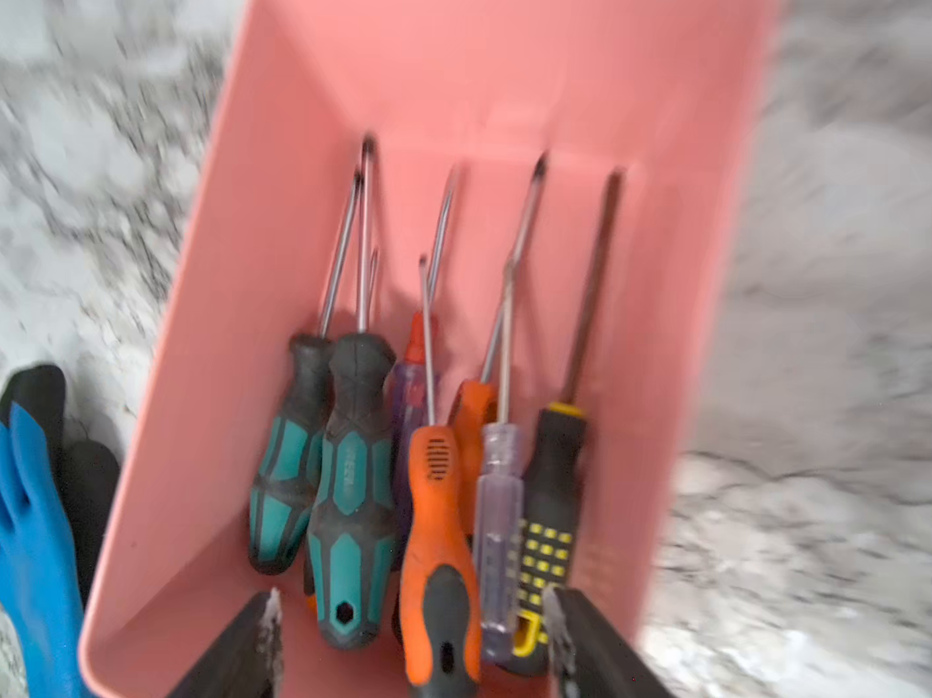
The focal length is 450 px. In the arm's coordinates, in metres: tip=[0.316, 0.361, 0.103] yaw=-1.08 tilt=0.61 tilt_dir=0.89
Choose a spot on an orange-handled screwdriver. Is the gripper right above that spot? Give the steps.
Orange-handled screwdriver: pixel (438, 599)
Where the gripper would land: (447, 549)
Gap right in the picture: about -0.002 m
Gap up in the picture: about -0.012 m
Picture right, in the arm's axes = (cos(yaw), sin(yaw)) = (cos(-1.08), sin(-1.08)) = (0.471, -0.882)
Picture up, in the arm's axes = (-sin(yaw), cos(yaw)) = (0.882, 0.471)
Move = gap right * picture right + gap up * picture up = -0.002 * (0.471, -0.882) + (-0.012) * (0.882, 0.471) = (-0.012, -0.004) m
New position = tip + move = (0.316, 0.361) + (-0.012, -0.004) = (0.304, 0.357) m
Distance to move = sqrt((-0.012)^2 + (-0.004)^2) = 0.013 m
Lined up (within 0.02 m)? 0.013 < 0.02, so yes
